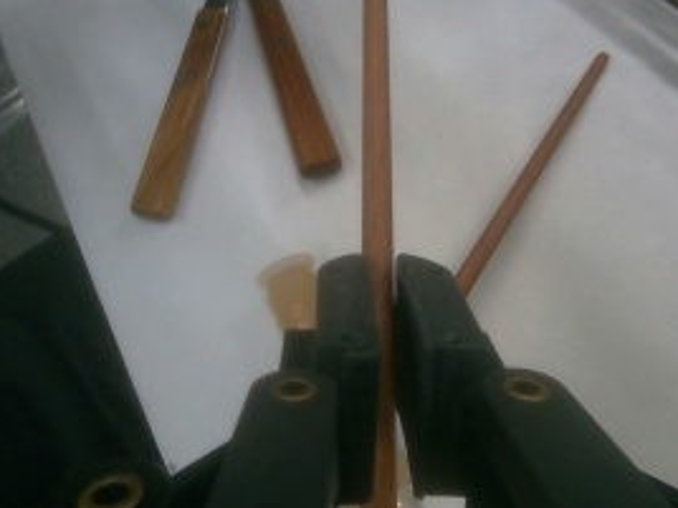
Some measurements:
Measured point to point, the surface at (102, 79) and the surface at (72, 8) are 0.054m apart.
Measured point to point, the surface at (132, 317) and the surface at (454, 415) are 0.170m apart.
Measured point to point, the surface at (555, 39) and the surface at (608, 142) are 0.048m apart.
